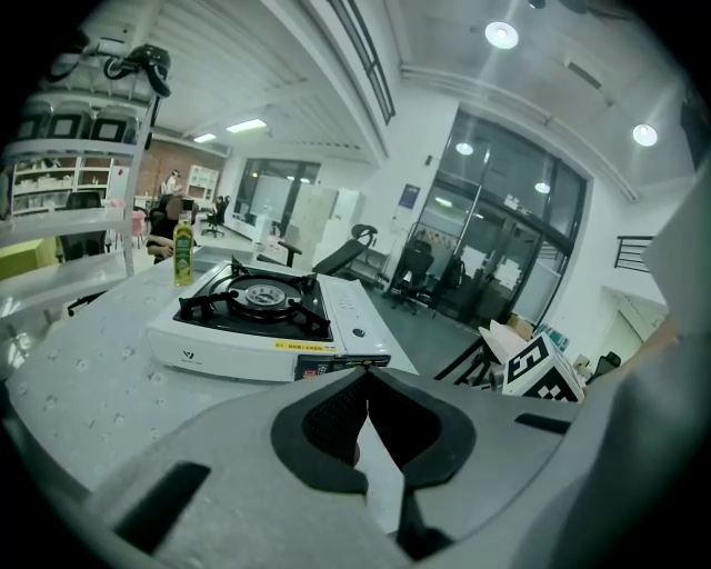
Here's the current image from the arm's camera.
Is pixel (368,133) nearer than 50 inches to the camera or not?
no
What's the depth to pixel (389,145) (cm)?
approximately 263.5 centimetres
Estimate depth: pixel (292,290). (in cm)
approximately 31.0 centimetres
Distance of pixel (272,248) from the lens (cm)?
approximately 385.6 centimetres
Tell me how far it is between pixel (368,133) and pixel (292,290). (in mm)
approximately 2850 millimetres
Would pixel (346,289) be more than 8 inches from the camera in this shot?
yes
